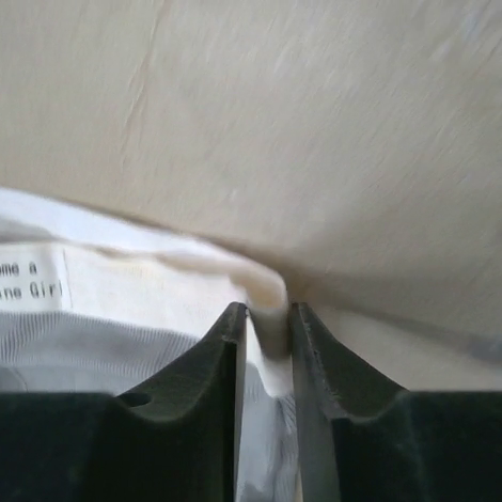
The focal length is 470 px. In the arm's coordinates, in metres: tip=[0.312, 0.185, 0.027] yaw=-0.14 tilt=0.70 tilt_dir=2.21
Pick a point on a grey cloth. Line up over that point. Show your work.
Grey cloth: pixel (56, 351)
Where the gripper would land: (293, 290)
Offset right in the picture ≈ -0.124 m
Offset up in the picture ≈ -0.058 m
Picture right, in the arm's axes = (cos(yaw), sin(yaw)) = (cos(-0.14), sin(-0.14)) = (0.990, -0.140)
Picture up, in the arm's axes = (-sin(yaw), cos(yaw)) = (0.140, 0.990)
Move = offset right · picture right + offset up · picture up = -0.124 · (0.990, -0.140) + (-0.058) · (0.140, 0.990) = (-0.131, -0.040) m
Goal = tip + move = (0.312, 0.185) + (-0.131, -0.040) = (0.181, 0.145) m
Length of the move = √((-0.131)² + (-0.040)²) = 0.137 m
Lined up before moving (within 0.02 m)? 0.137 ≥ 0.02, so no
